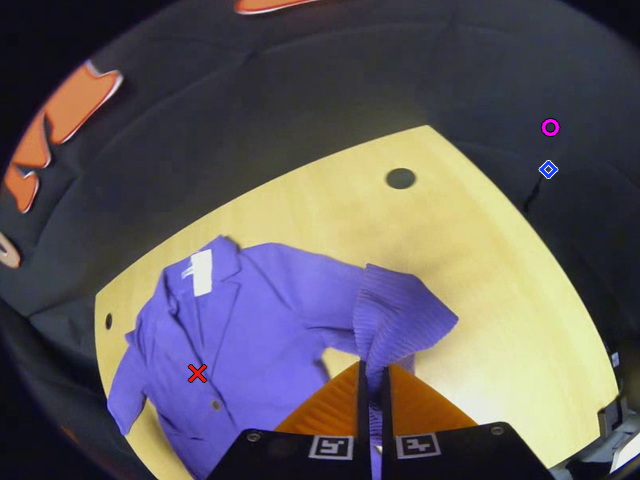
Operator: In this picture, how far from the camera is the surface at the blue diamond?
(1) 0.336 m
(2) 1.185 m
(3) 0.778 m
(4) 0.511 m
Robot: 4
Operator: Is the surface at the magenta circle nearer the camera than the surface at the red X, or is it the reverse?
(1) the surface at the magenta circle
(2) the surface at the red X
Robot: 2
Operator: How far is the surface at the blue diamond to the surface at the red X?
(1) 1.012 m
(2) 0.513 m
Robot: 1
